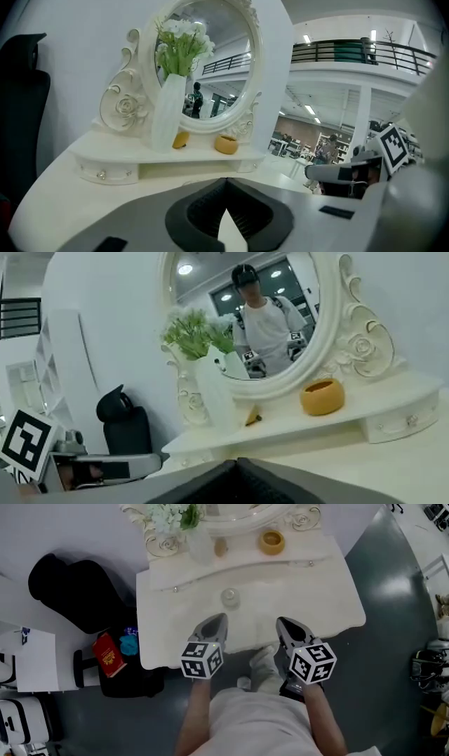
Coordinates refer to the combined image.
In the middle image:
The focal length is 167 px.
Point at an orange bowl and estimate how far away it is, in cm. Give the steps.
Pixel: (320, 397)
Opposite edges: (300, 402), (344, 392)
Apparent size = sqrt((344 - 300)^2 + (402 - 392)^2) = 45 px
Actual size: about 9.4 cm
Depth = focal length * actual size / apparent size = 167 * 9.4 / 45 = 34.9 cm
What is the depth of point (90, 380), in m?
0.981
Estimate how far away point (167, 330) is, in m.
0.374
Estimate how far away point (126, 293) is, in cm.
71.0
